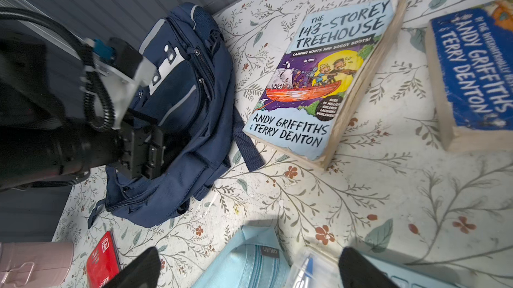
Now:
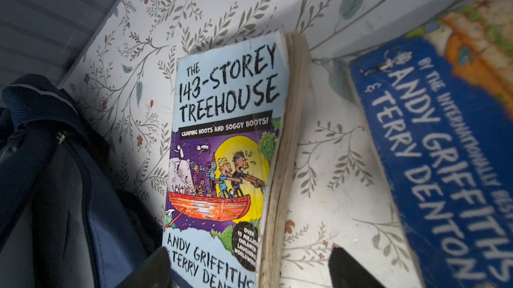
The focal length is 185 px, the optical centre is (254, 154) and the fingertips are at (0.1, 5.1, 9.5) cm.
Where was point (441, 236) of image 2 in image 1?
[469, 96]
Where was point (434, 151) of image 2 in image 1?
[475, 58]
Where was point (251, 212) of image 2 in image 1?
[339, 89]
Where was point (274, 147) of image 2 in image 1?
[371, 50]
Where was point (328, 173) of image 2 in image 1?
[394, 90]
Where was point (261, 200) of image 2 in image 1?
[350, 80]
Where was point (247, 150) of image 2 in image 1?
[347, 56]
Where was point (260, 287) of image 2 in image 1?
[333, 128]
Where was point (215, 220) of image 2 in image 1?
[304, 100]
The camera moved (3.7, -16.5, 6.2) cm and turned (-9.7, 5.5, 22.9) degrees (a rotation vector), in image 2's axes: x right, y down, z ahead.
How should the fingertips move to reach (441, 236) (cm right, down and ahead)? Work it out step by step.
Same point in image 1: (469, 96)
Lens distortion: small
Without the rotation = (469, 96) rotated by (9.7, -5.5, -22.9) degrees = (407, -11)
Disparity in y = -11 - 236 = -247 px
Pixels from centre = -11 - 154 = -165 px
Depth = (focal length * move down - pixels from centre * move ahead) / disparity = (185 * (-16.5) - (-165) * 6.2) / (-247) = (-3052.5 - (-1023)) / (-247) = -2029.5 / (-247) = 8.2 cm
Right of the camera ~ 8.4 cm
Down from the camera ~ 3.4 cm
From the fingertips = (right, down, depth) - fingertips = (8.4, 3.4, 8.2) - (0.1, 5.1, 9.5) = (8.3, -1.7, -1.3) cm
Between the fingers? no
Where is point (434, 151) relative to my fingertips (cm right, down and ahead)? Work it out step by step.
Same point in image 1: (475, 58)
Lens distortion: small
Without the rotation = (475, 58) rotated by (9.7, -5.5, -22.9) degrees = (403, -56)
Disparity in y = -56 - 151 = -207 px
Pixels from centre = -56 - 154 = -210 px
Depth = (focal length * move down - pixels from centre * move ahead) / disparity = (185 * (-16.5) - (-210) * 6.2) / (-207) = (-3052.5 - (-1302)) / (-207) = -1750.5 / (-207) = 8.5 cm
Right of the camera = (x - centre x) * depth / focal length = (434 - 254) * 8.5 / 185 = 8.3 cm
Down from the camera = (y - centre y) * depth / focal length = (151 - 154) * 8.5 / 185 = -0.1 cm
From the fingertips = (right, down, depth) - fingertips = (8.3, -0.1, 8.5) - (0.1, 5.1, 9.5) = (8.2, -5.2, -1.0) cm
Between the fingers? no
